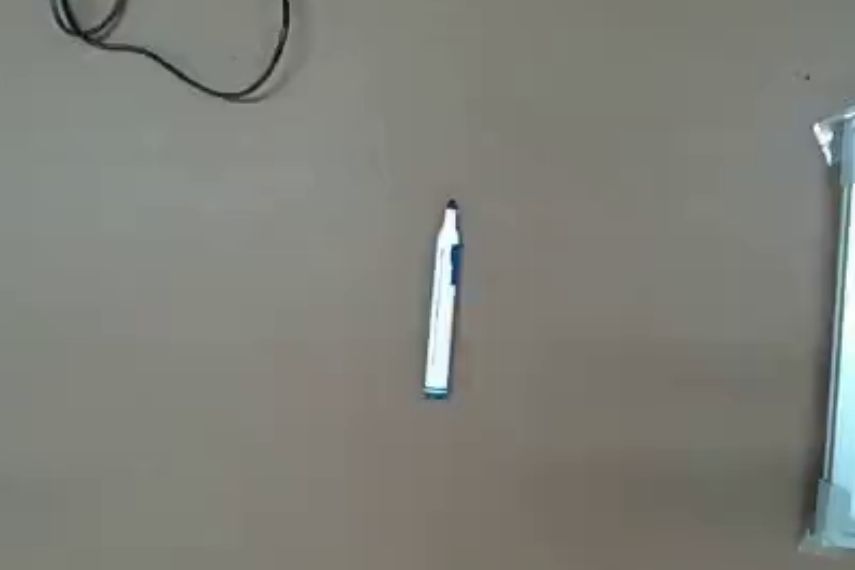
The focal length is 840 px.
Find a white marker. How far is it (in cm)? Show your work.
Pixel: (450, 240)
Edges: (436, 398), (451, 202)
Apparent span = √((451 - 436)² + (398 - 202)²) = 197 px
Physical span ≈ 13.5 cm
Depth = focal length · physical span / apparent span = 840 · 13.5 / 197 = 57.6 cm
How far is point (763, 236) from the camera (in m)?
0.574
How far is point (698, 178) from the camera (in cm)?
57.1
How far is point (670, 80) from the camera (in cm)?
56.5
